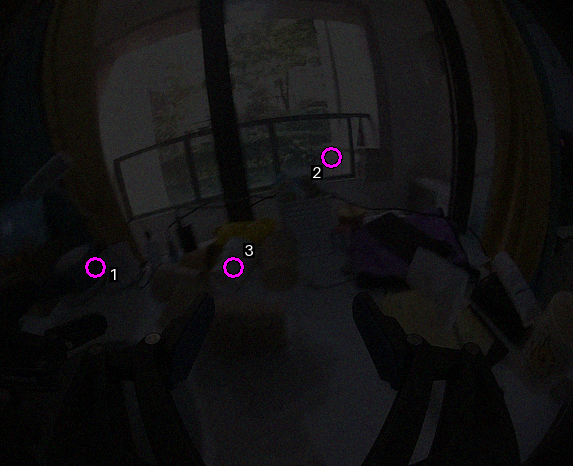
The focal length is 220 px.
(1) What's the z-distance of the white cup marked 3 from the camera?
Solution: roughly 34.9 cm
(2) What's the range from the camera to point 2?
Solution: roughly 211.6 cm
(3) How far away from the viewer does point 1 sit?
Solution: roughly 39.3 cm
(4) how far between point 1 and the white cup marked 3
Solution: roughly 38.6 cm
